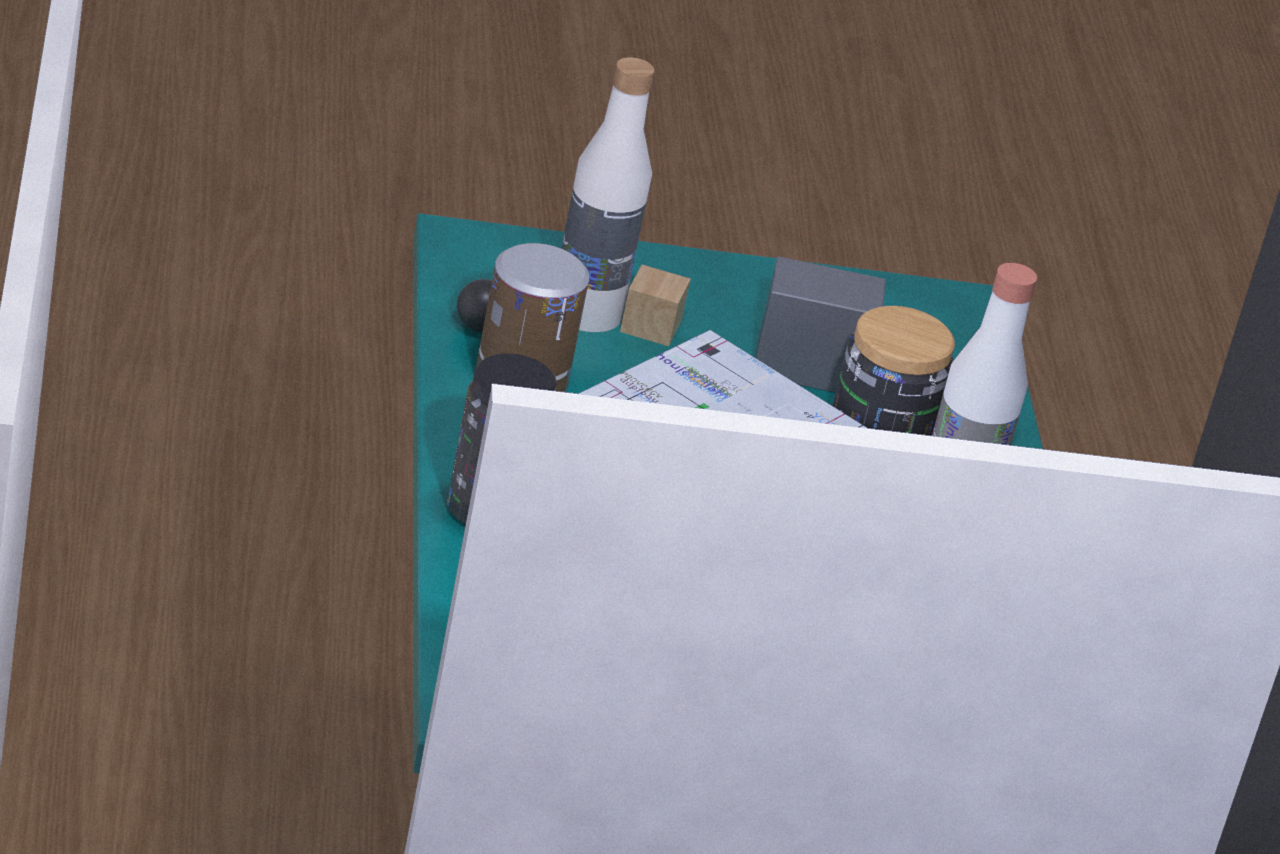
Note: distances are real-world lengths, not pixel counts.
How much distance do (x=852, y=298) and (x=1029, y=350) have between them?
177.2 centimetres

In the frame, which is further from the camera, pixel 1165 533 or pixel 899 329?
pixel 899 329

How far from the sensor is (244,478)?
13.876ft

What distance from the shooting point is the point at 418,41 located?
5.137 metres

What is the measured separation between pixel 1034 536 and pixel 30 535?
1957mm

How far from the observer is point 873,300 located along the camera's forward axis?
3016 millimetres

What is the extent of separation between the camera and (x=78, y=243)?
179.86 inches

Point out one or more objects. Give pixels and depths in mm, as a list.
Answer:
- bottle (612, 197): 2985 mm
- cube (655, 305): 3043 mm

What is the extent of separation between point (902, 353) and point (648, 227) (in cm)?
198.8

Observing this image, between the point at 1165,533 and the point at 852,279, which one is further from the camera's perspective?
the point at 852,279

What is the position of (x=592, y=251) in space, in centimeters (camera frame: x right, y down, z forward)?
(-3.8, -14.1, 301.4)

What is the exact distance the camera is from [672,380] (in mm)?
2898

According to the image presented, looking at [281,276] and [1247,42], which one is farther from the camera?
[1247,42]

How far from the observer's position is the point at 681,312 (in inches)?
121.11

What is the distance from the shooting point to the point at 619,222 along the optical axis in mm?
2999

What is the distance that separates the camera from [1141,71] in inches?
214.40

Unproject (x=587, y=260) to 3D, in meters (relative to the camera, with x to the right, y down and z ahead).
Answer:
(-0.042, -0.134, 3.020)

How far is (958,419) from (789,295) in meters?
0.225
